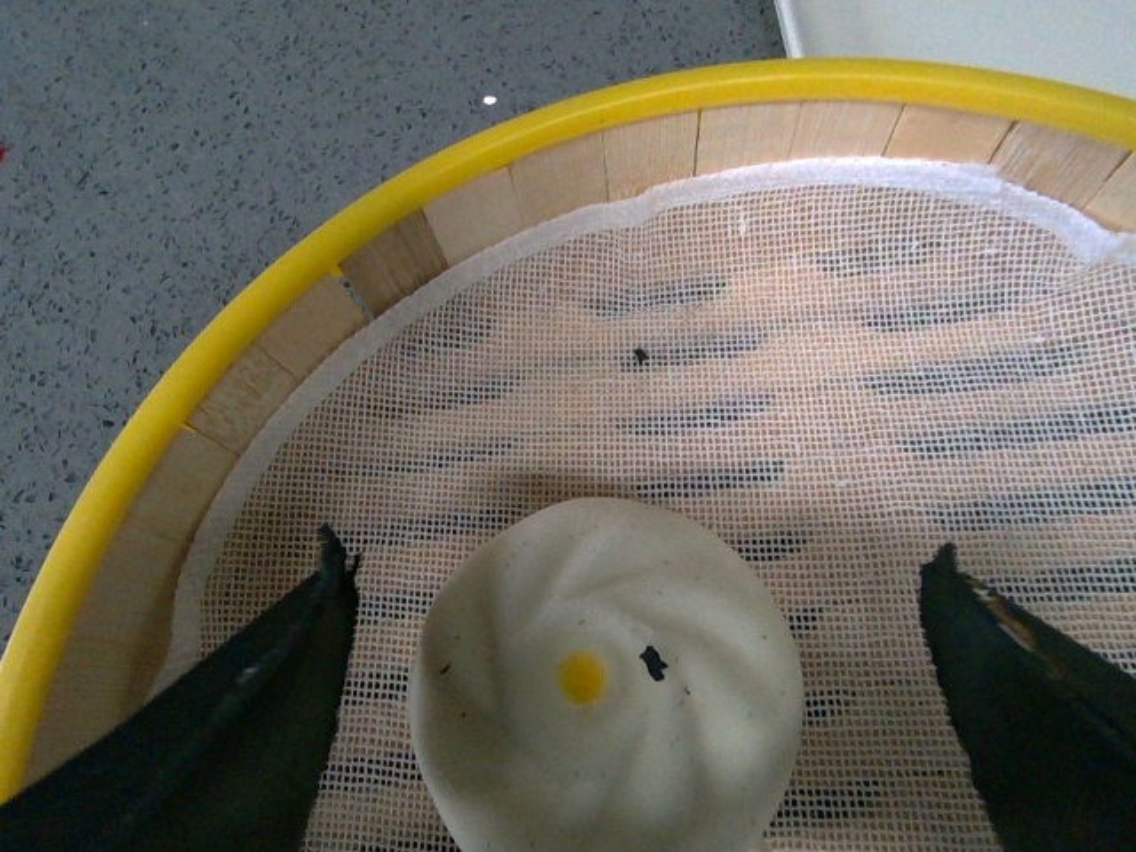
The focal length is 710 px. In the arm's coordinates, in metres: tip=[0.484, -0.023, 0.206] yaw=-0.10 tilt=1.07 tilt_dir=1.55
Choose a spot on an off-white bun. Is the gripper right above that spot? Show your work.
Off-white bun: at (668, 764)
Going straight down, the gripper lands at: (629, 585)
Gap right in the picture ≈ 0.004 m
Gap up in the picture ≈ -0.024 m
Picture right, in the arm's axes = (cos(yaw), sin(yaw)) = (cos(-0.10), sin(-0.10)) = (0.995, -0.100)
Picture up, in the arm's axes = (-sin(yaw), cos(yaw)) = (0.100, 0.995)
Move = gap right · picture right + gap up · picture up = 0.004 · (0.995, -0.100) + (-0.024) · (0.100, 0.995) = (0.002, -0.024) m
Goal = tip + move = (0.484, -0.023) + (0.002, -0.024) = (0.486, -0.047) m
Length of the move = √(0.002² + (-0.024)²) = 0.024 m
Lined up (within 0.02 m)? 0.024 ≥ 0.02, so no
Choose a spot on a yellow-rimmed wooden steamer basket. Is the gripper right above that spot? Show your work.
Yellow-rimmed wooden steamer basket: at (89, 643)
Going straight down, the gripper lands at: (629, 585)
Gap right in the picture ≈ -0.080 m
Gap up in the picture ≈ -0.008 m
Picture right, in the arm's axes = (cos(yaw), sin(yaw)) = (cos(-0.10), sin(-0.10)) = (0.995, -0.100)
Picture up, in the arm's axes = (-sin(yaw), cos(yaw)) = (0.100, 0.995)
Move = gap right · picture right + gap up · picture up = -0.080 · (0.995, -0.100) + (-0.008) · (0.100, 0.995) = (-0.080, 0.000) m
Goal = tip + move = (0.484, -0.023) + (-0.080, 0.000) = (0.404, -0.023) m
Length of the move = √((-0.080)² + 0.000²) = 0.080 m
Lined up (within 0.02 m)? 0.080 ≥ 0.02, so no
